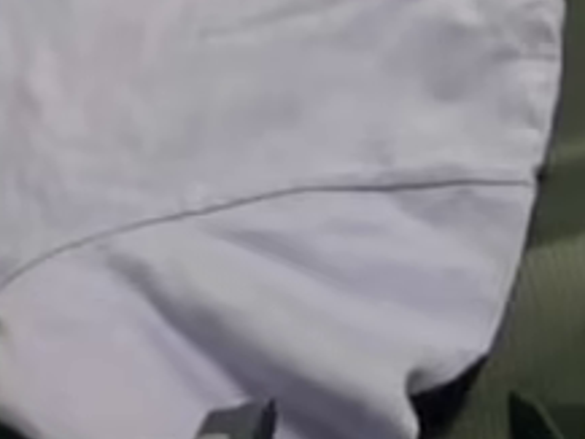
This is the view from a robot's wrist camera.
Which is the closer of the two, the point at <429, 426> or the point at <12, 434>? Use a full sentence. Between the point at <429, 426> and the point at <12, 434>, the one that comes first in depth is the point at <429, 426>.
What distance is the point at <521, 41> from the camera at? Report lengths in centimeters. Use a full sentence. From where the picture was taken, the point at <521, 41> is about 31.6cm away.
Please report the distance between the lens and the point at <111, 76>. Report lengths in centimeters. Use a full sentence. The estimated depth of the point at <111, 76> from the camera is 37.5cm.
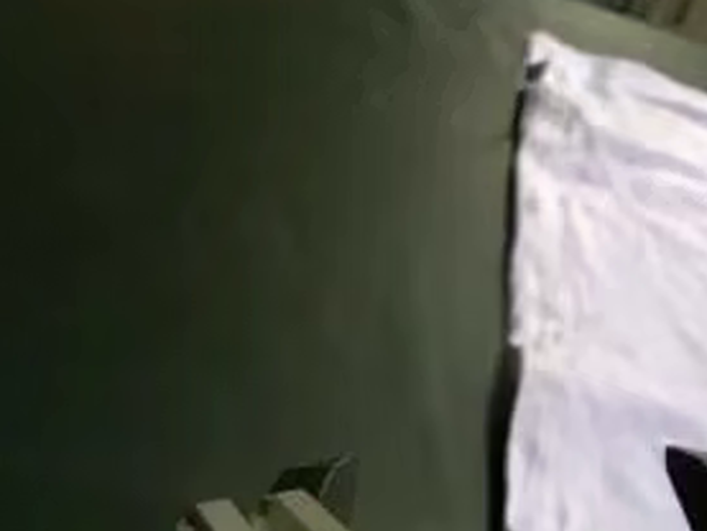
Which is the closer of the two, the point at <401, 448> or the point at <215, 31>? Use a full sentence. Between the point at <401, 448> and the point at <215, 31>, the one that comes first in depth is the point at <401, 448>.
What distance is the point at <493, 70> from the camera at? Report lengths in centimeters. Use a full sentence. From where the picture was taken, the point at <493, 70> is about 49.6cm away.
Please report the distance between the lens and the point at <256, 21>. Report lengths in centimeters. Use a full sentence. The estimated depth of the point at <256, 21> from the camera is 47.3cm.
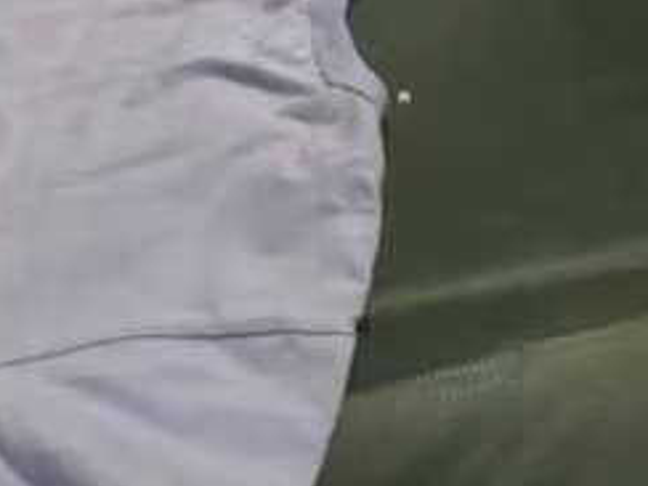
Which is the closer of the two, the point at <519, 250> or the point at <614, 458>? Use a full sentence. Between the point at <519, 250> and the point at <614, 458>, the one that comes first in depth is the point at <614, 458>.
What distance is the point at <83, 362> from the camera at? Report lengths in centimeters. Use a full sentence. From where the picture was taken, the point at <83, 362> is about 28.6cm away.
Please report the distance between the lens and the point at <30, 261>. Report lengths in centimeters. Use a full sentence. The estimated depth of the point at <30, 261> from the camera is 33.3cm.
